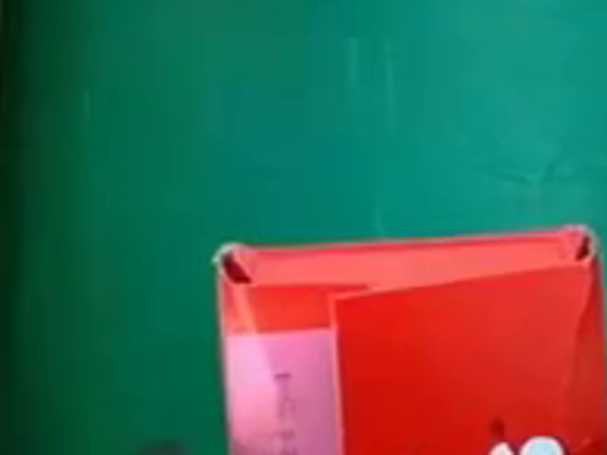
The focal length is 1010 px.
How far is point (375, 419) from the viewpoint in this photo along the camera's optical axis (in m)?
0.094

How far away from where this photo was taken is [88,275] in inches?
8.86

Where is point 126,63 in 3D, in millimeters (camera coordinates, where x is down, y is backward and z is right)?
(-36, -227, -39)

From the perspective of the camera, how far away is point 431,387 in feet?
0.311

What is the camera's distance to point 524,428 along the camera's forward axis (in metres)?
0.095

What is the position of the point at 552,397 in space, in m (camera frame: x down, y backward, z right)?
(0.016, -0.096, 0.024)

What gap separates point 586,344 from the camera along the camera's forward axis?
0.097 m

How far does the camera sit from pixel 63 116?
22.7 centimetres

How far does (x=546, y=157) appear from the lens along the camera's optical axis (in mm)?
219

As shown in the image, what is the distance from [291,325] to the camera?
0.096 metres

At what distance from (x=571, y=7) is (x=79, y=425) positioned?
141 millimetres

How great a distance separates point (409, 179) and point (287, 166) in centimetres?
2.7

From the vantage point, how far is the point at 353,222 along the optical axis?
0.725 feet

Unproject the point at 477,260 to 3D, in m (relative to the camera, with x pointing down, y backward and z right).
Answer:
(0.003, -0.098, 0.017)
